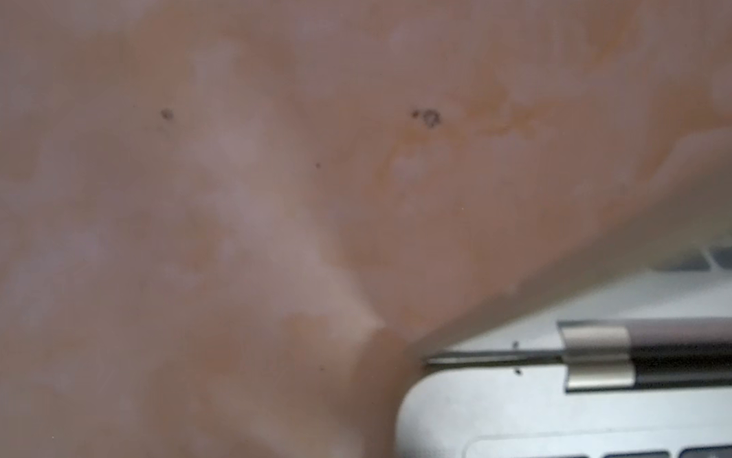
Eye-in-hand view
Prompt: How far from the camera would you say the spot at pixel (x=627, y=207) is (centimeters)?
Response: 9.0 cm from the camera.

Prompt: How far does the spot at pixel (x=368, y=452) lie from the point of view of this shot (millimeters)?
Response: 90 mm or so.

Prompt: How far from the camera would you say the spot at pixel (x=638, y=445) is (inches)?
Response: It's about 3.6 in away.

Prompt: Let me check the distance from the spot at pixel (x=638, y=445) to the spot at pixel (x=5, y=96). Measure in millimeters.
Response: I'd say 130 mm.

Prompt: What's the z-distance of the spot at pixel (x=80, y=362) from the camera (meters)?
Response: 0.083 m from the camera.

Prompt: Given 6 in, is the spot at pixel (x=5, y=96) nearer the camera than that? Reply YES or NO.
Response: YES

